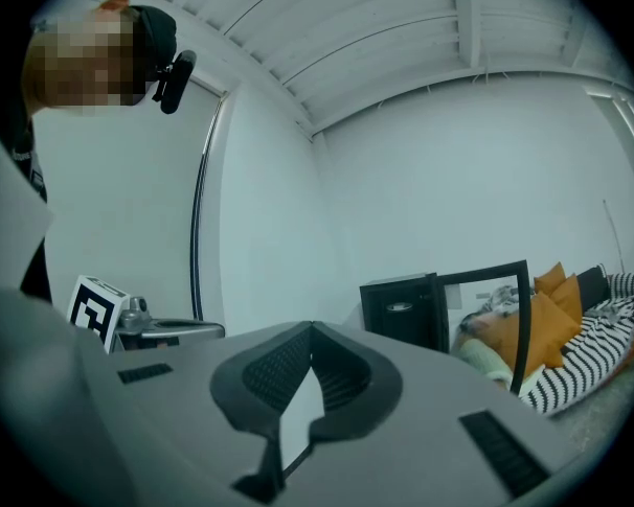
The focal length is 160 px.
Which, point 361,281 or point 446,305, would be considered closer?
point 446,305

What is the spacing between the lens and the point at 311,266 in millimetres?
1066

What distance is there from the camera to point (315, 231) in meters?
1.215

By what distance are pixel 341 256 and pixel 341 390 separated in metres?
1.332

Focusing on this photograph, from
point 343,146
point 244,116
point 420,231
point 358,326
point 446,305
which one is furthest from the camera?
point 343,146

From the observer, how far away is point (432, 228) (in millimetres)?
1040

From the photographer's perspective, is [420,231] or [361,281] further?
[361,281]

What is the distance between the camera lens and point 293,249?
93.9cm

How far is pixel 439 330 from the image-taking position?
54.4 cm

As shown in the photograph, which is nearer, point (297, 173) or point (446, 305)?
point (446, 305)

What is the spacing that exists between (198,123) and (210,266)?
0.963 meters

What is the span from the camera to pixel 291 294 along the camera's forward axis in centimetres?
83.9

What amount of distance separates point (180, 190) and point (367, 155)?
1509 millimetres

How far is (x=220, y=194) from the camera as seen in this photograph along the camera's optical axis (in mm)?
582

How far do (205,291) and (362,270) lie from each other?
3.669 feet

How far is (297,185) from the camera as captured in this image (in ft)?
3.722

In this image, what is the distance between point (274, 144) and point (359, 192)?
0.821m

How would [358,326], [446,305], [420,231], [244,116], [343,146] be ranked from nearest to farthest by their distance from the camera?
1. [446,305]
2. [244,116]
3. [420,231]
4. [358,326]
5. [343,146]

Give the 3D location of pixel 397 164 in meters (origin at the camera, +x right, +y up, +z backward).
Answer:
(0.702, 0.775, -1.183)

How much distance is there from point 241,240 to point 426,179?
4.568ft

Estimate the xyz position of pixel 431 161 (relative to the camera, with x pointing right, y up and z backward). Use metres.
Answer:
(0.953, 0.757, -1.024)

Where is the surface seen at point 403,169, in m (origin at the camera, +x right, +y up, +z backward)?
(0.741, 0.712, -1.155)

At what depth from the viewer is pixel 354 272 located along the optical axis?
1.319 metres
